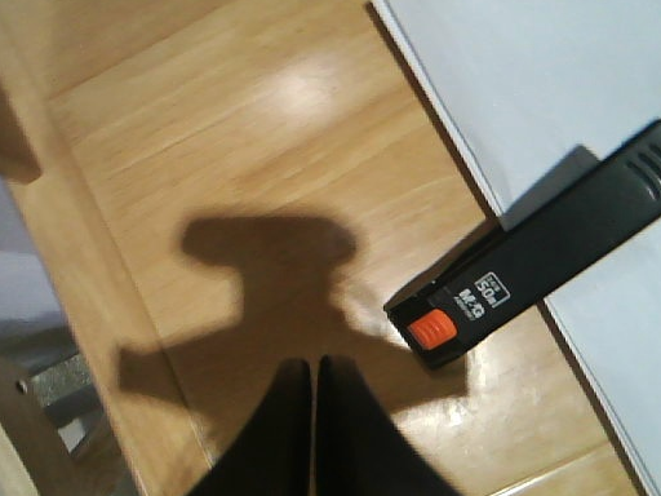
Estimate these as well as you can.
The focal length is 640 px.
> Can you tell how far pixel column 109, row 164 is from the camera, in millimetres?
351 mm
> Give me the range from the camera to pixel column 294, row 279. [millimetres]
337 mm
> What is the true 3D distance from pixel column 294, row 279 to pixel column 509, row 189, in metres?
0.119 m
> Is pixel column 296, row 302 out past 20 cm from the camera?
yes
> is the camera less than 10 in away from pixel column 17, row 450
no
